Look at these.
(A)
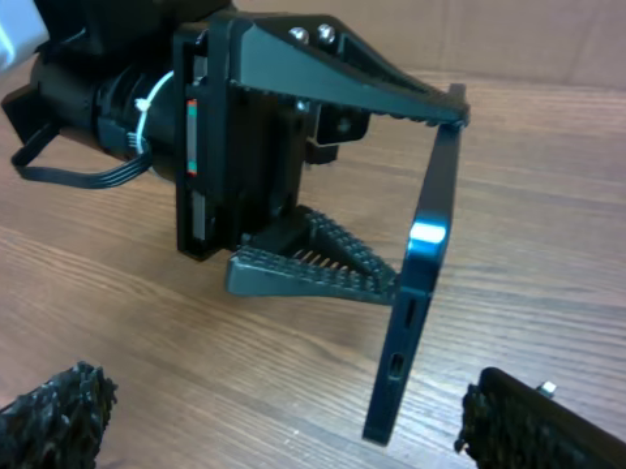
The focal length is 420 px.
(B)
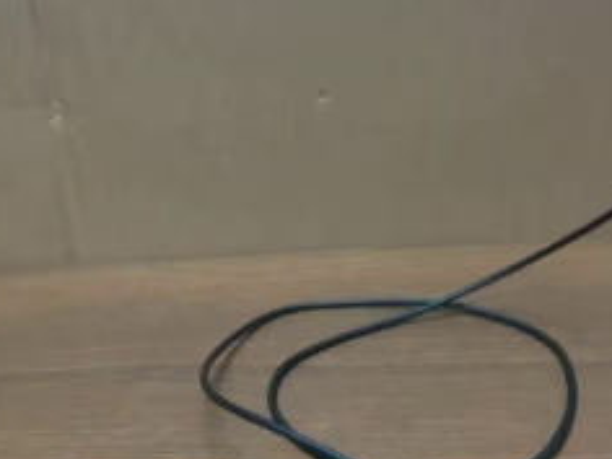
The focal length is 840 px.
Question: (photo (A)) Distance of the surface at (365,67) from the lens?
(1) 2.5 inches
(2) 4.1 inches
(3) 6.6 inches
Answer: (3) 6.6 inches

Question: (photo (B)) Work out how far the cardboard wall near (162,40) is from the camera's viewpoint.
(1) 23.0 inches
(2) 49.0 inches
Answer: (1) 23.0 inches

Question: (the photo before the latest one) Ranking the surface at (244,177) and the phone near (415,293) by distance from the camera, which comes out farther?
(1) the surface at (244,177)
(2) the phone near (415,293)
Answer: (1) the surface at (244,177)

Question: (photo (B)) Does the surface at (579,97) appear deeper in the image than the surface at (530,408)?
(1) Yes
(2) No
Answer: (1) Yes

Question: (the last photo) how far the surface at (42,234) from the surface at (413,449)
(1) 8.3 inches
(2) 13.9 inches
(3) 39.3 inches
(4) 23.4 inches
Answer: (2) 13.9 inches

